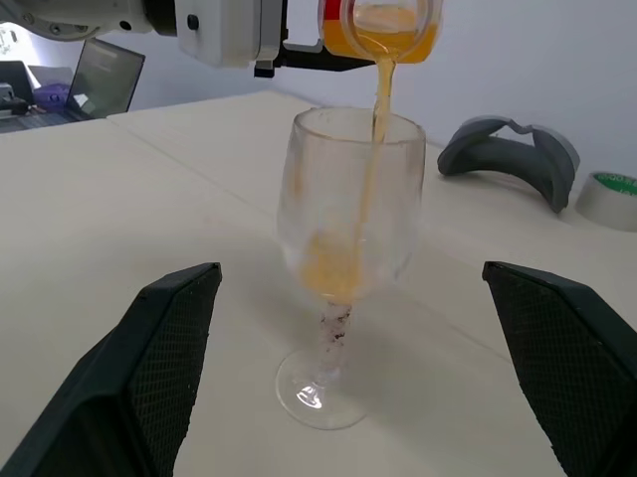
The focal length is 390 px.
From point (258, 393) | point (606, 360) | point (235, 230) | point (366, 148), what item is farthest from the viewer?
point (235, 230)

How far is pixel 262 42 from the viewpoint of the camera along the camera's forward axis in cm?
15.5

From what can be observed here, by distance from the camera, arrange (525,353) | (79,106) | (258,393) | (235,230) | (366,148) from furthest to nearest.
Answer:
(79,106)
(235,230)
(258,393)
(366,148)
(525,353)

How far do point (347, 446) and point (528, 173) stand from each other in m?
0.439

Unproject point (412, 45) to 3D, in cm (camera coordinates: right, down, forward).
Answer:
(4.2, -8.5, 17.0)

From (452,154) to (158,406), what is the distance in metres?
0.520

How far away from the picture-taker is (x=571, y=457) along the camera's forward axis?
6.8cm

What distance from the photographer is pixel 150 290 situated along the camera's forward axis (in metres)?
0.077

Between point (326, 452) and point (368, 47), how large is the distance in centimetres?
21.4

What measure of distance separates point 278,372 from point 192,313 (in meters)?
0.195

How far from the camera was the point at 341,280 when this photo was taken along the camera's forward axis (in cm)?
18.0

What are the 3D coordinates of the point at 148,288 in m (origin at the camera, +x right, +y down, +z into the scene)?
(-0.033, 0.010, 0.078)

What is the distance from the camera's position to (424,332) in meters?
0.302

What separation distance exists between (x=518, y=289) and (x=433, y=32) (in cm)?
12.9

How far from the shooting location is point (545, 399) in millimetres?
76

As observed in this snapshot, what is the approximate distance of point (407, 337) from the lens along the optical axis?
0.295 metres

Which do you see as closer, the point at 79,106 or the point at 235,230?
the point at 235,230

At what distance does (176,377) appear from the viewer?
72mm

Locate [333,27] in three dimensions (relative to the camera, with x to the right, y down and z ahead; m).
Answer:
(0.008, -0.098, 0.179)

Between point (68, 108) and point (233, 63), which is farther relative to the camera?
point (68, 108)

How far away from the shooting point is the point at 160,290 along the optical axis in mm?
77

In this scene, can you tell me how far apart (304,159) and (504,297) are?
96 millimetres

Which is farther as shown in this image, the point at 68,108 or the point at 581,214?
the point at 68,108
